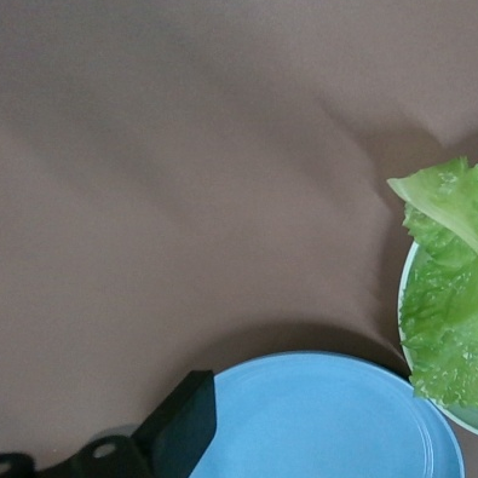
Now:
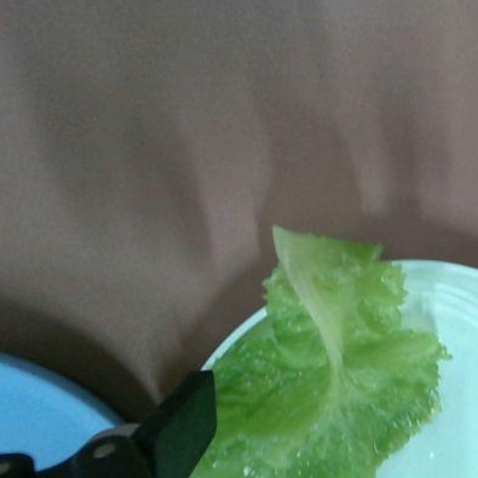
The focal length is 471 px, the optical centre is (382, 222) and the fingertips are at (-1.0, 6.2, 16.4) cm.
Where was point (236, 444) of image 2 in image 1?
[446, 334]
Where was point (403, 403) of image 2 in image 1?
out of view
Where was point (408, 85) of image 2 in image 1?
[421, 39]
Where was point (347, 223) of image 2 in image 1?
[434, 155]
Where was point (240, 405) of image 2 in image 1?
[435, 314]
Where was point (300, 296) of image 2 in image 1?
[430, 215]
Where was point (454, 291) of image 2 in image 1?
out of view
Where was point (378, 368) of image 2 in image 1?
out of view
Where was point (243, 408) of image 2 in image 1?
[439, 314]
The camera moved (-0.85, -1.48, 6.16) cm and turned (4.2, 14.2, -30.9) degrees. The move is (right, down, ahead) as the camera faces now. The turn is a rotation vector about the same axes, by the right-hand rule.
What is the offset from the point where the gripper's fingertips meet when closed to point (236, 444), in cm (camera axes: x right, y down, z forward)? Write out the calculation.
Match in image 1: (446, 334)
Lens distortion: small
With the camera's turn undone = (446, 334) rotated by (-4.2, -14.2, 30.9) degrees = (256, 358)
Parallax in y = 358 − 444 = -86 px
Pixels from centre = 358 − 222 = 136 px
Depth = (focal length × move down − pixels from centre × move ahead) / parallax = (471 × (-1.48) − 136 × 6.16) / (-86) = (-697.08 − 837.76) / (-86) = -1534.84 / (-86) = 17.8 cm
Right of the camera ≈ -5.6 cm
Down from the camera ≈ 8.6 cm
Offset = (right, down, depth) − fingertips = (-5.6, 8.6, 17.8) − (-1.0, 6.2, 16.4) = (-4.6, 2.4, 1.4) cm
Between the fingers? no
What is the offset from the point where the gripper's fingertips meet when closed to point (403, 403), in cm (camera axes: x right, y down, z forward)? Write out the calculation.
Match in image 1: out of view, so can't triangulate
Estimated depth ≈ 21.1 cm
Right of the camera = (x − centre x) × depth / focal length = (403 − 382) × 21.1 / 471 = 0.9 cm
Down from the camera = (y − centre y) × depth / focal length = (403 − 222) × 21.1 / 471 = 8.1 cm
Offset = (right, down, depth) − fingertips = (0.9, 8.1, 21.1) − (-1.0, 6.2, 16.4) = (1.9, 1.9, 4.7) cm
Between the fingers? no
